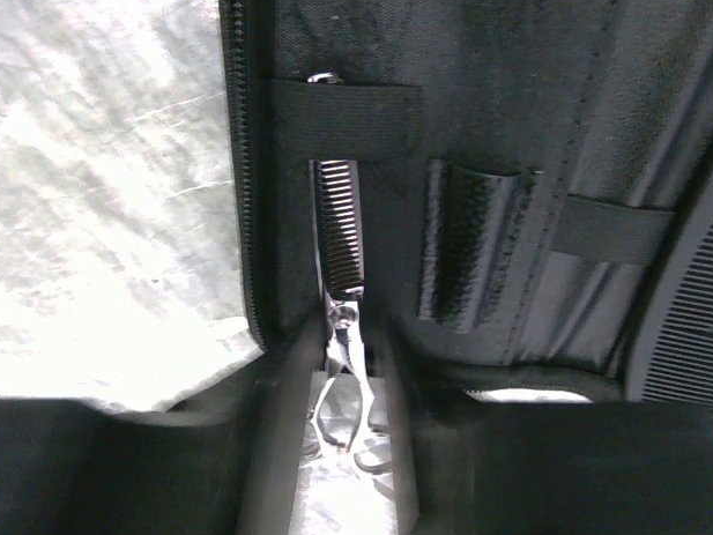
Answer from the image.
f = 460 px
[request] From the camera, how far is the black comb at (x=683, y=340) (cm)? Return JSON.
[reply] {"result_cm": 14.1}
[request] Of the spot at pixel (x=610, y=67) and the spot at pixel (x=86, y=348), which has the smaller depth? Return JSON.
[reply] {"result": "spot at pixel (x=610, y=67)"}
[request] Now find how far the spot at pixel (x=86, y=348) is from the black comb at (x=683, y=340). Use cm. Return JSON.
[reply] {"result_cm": 20.8}
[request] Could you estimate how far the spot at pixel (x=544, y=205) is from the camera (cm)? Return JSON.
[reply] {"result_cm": 12.5}
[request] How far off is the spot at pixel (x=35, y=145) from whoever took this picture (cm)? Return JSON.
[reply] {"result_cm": 13.0}
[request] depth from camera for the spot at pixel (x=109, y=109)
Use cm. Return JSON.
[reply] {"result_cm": 12.4}
